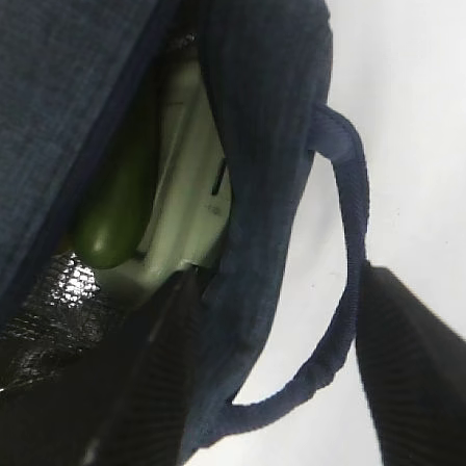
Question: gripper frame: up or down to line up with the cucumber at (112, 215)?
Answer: down

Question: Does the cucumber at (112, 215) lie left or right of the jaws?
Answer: left

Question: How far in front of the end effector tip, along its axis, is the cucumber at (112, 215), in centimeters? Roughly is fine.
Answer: 11

